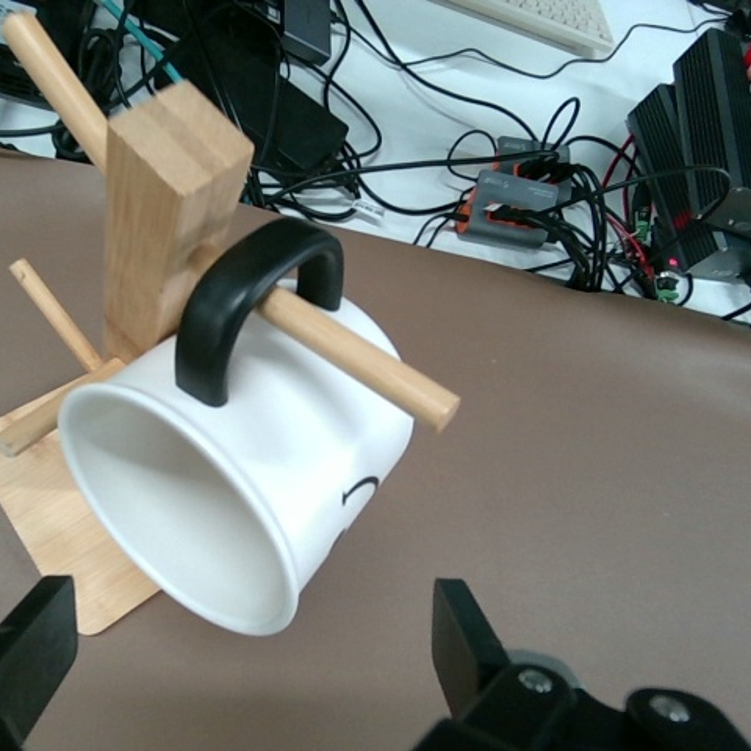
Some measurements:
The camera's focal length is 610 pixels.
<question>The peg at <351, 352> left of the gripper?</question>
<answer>No</answer>
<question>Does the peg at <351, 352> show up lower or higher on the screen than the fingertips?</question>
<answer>Higher</answer>
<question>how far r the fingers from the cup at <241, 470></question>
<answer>4.0 centimetres</answer>
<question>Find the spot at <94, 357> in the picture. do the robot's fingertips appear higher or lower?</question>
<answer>Lower</answer>
